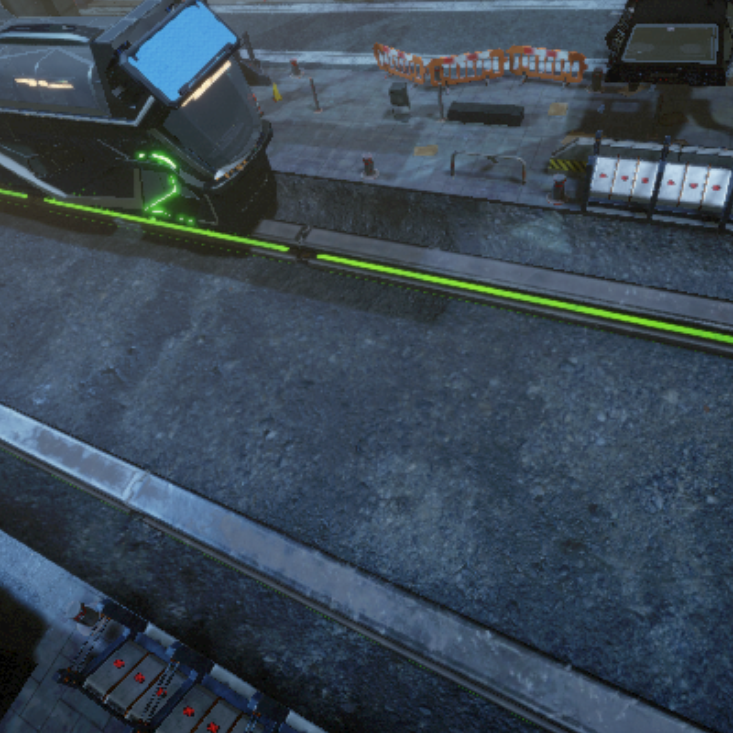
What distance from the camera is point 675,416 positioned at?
35.1 ft

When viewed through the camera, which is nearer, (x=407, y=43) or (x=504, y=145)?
(x=504, y=145)

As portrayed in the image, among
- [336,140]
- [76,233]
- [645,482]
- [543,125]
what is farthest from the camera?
[76,233]

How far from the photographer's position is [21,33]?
38.1 ft

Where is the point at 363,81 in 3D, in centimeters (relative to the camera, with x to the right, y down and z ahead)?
(-9, -856, 1654)

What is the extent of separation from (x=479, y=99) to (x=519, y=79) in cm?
132

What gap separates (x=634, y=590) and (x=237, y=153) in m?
10.7

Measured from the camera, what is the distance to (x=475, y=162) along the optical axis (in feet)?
44.7

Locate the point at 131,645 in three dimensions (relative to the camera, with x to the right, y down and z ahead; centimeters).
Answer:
(-329, 378, 848)

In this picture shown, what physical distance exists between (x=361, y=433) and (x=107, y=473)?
15.7 ft

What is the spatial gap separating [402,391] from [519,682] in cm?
506

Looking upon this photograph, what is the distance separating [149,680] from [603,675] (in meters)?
6.03

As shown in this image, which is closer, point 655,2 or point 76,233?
point 655,2

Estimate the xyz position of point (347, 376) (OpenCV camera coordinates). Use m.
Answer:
(-0.44, 0.13, 12.14)

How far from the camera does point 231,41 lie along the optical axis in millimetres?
11226

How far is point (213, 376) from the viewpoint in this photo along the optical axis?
1265 centimetres

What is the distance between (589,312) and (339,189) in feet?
21.2

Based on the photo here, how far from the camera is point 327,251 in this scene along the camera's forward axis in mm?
13323

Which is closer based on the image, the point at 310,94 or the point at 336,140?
the point at 336,140

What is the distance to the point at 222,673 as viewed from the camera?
27.7 feet

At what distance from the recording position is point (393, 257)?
12.8m

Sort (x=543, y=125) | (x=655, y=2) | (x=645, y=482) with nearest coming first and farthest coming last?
(x=645, y=482)
(x=655, y=2)
(x=543, y=125)

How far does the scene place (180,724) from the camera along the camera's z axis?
7.65 meters
